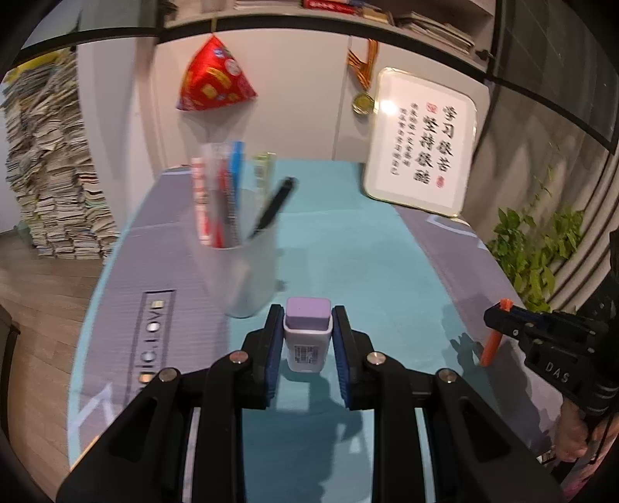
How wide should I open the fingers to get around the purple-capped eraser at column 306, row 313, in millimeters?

22 mm

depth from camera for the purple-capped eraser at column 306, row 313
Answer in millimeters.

111 mm

